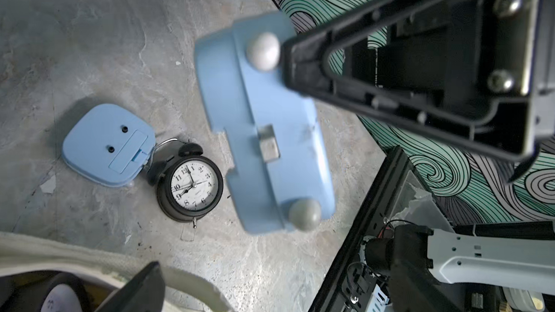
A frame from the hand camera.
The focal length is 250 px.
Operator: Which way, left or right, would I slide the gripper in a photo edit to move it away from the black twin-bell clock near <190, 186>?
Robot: right
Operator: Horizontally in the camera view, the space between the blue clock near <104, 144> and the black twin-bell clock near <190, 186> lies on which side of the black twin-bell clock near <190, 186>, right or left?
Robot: left
